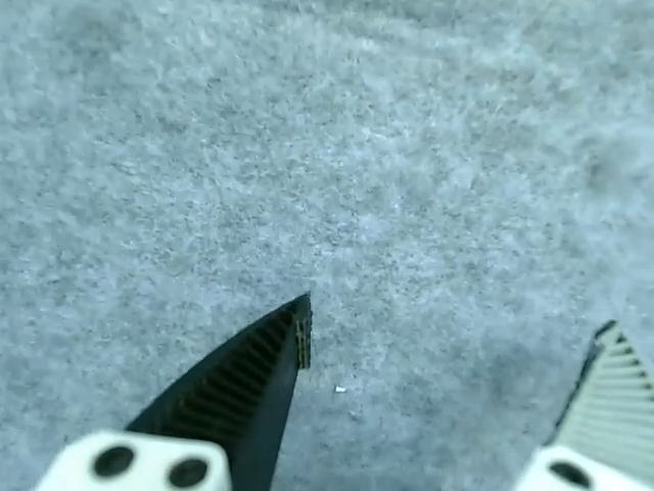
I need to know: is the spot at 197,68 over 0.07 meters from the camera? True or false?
True.
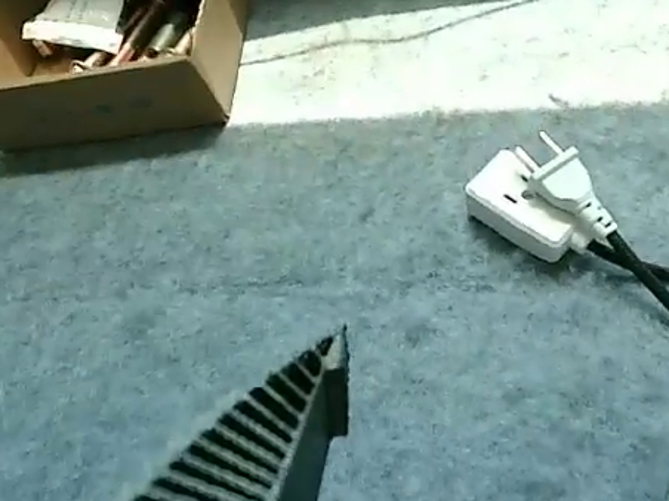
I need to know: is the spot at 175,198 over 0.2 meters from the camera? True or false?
True.
